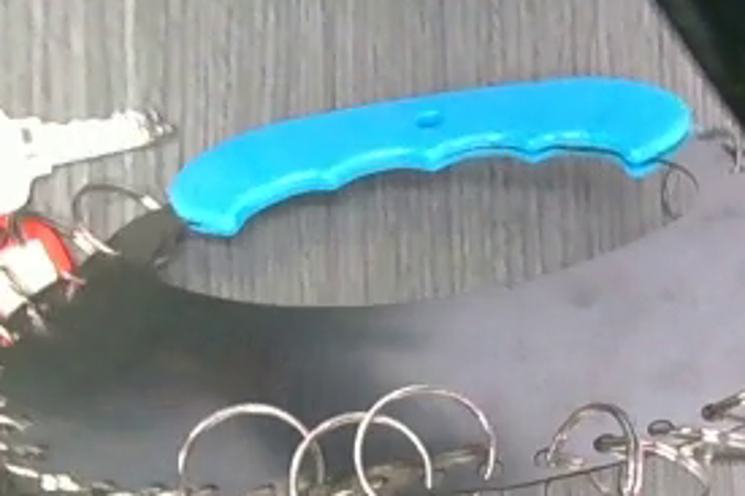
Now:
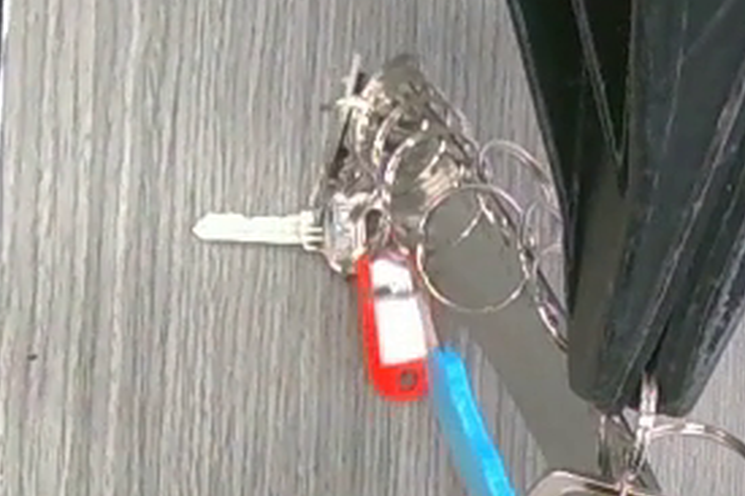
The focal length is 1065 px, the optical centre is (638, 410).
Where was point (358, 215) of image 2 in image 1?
moved
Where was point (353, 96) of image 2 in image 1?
hidden
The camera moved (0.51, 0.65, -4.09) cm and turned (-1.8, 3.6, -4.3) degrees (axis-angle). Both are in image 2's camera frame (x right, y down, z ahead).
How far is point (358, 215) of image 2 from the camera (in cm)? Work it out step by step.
Same point in image 1: it moved, so can't triangulate
Depth ≈ 29.3 cm
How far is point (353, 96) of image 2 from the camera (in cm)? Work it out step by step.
Same point in image 1: hidden, so can't triangulate
Depth ≈ 29.5 cm
